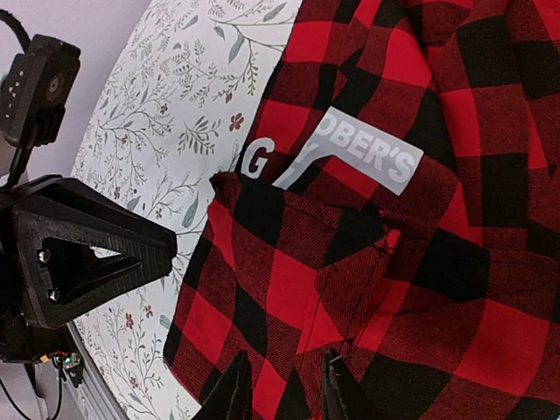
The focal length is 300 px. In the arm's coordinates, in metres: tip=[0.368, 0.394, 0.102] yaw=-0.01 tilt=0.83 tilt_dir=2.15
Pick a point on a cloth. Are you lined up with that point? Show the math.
Cloth: pixel (438, 308)
Spot straight below the gripper: (285, 361)
Gap right in the picture ≈ 0.048 m
Gap up in the picture ≈ 0.009 m
Picture right, in the arm's axes = (cos(yaw), sin(yaw)) = (cos(-0.01), sin(-0.01)) = (1.000, -0.010)
Picture up, in the arm's axes = (-sin(yaw), cos(yaw)) = (0.010, 1.000)
Move = gap right × picture right + gap up × picture up = 0.048 × (1.000, -0.010) + 0.009 × (0.010, 1.000) = (0.048, 0.009) m
Goal = tip + move = (0.368, 0.394) + (0.048, 0.009) = (0.416, 0.403) m
Distance to move = √(0.048² + 0.009²) = 0.049 m
Lined up (within 0.02 m)? 0.049 ≥ 0.02, so no
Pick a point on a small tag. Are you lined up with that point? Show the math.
Small tag: pixel (380, 155)
Spot straight below the gripper: (285, 361)
Gap right in the picture ≈ 0.023 m
Gap up in the picture ≈ 0.092 m
Picture right, in the arm's axes = (cos(yaw), sin(yaw)) = (cos(-0.01), sin(-0.01)) = (1.000, -0.010)
Picture up, in the arm's axes = (-sin(yaw), cos(yaw)) = (0.010, 1.000)
Move = gap right × picture right + gap up × picture up = 0.023 × (1.000, -0.010) + 0.092 × (0.010, 1.000) = (0.024, 0.092) m
Goal = tip + move = (0.368, 0.394) + (0.024, 0.092) = (0.392, 0.486) m
Distance to move = √(0.024² + 0.092²) = 0.095 m
Lined up (within 0.02 m)? 0.095 ≥ 0.02, so no
